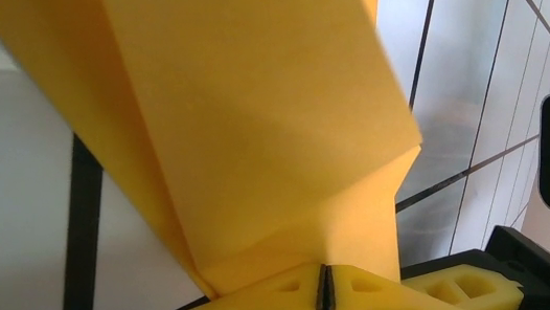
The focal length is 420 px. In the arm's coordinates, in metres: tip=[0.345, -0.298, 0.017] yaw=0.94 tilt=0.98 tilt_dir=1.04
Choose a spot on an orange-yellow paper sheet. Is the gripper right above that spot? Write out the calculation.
Orange-yellow paper sheet: pixel (186, 15)
Where the gripper would land: (297, 269)
Offset right in the picture ≈ -0.026 m
Offset up in the picture ≈ 0.061 m
Picture right, in the arm's axes = (cos(yaw), sin(yaw)) = (cos(0.94), sin(0.94)) = (0.590, 0.808)
Picture up, in the arm's axes = (-sin(yaw), cos(yaw)) = (-0.808, 0.590)
Move = offset right * picture right + offset up * picture up = -0.026 * (0.590, 0.808) + 0.061 * (-0.808, 0.590) = (-0.065, 0.015) m
Goal = tip + move = (0.345, -0.298) + (-0.065, 0.015) = (0.280, -0.283) m
Distance to move = sqrt((-0.065)^2 + 0.015^2) = 0.067 m
Lined up (within 0.02 m)? 0.067 >= 0.02, so no
